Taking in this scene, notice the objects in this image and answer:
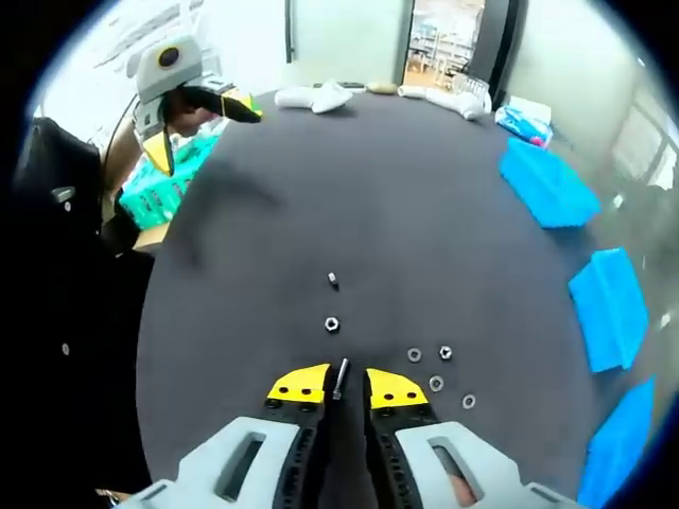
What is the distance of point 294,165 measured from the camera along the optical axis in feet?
0.721

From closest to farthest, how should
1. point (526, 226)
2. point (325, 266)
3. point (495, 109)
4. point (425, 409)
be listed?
point (425, 409), point (325, 266), point (526, 226), point (495, 109)

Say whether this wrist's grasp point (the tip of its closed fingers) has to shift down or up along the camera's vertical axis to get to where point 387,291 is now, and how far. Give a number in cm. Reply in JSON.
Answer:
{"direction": "up", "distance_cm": 3.6}

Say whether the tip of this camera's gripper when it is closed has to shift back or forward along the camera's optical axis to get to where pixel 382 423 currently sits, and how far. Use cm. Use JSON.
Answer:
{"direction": "back", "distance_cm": 6.5}

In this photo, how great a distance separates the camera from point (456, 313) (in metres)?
0.142

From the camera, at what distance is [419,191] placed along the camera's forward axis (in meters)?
0.206

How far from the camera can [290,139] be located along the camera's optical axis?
253mm

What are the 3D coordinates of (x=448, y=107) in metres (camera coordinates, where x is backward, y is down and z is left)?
(-0.365, -0.331, -0.210)

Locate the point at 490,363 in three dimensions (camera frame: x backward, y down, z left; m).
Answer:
(-0.122, 0.070, -0.097)

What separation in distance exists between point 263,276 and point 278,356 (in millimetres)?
58

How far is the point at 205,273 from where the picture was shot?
0.150 meters

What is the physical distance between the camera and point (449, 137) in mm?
285

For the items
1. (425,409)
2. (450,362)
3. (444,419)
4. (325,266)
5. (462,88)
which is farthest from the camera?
(462,88)

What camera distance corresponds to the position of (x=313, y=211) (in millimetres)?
185

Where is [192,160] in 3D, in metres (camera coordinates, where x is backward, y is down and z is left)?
(-0.979, -0.594, 0.922)

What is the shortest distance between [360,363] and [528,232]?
0.223 meters

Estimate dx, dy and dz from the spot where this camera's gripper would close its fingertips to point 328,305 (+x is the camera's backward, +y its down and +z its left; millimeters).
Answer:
(-15, -27, 25)

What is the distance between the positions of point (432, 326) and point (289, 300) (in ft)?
0.315

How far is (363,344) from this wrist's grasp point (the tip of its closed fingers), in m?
0.007

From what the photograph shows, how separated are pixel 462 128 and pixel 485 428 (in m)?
0.426

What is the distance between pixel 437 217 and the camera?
0.188 m

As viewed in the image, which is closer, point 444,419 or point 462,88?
point 444,419

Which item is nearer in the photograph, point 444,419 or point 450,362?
point 444,419

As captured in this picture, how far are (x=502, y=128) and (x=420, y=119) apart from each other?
0.802 feet

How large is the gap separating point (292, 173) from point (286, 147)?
58mm

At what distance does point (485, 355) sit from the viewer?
12.5 centimetres
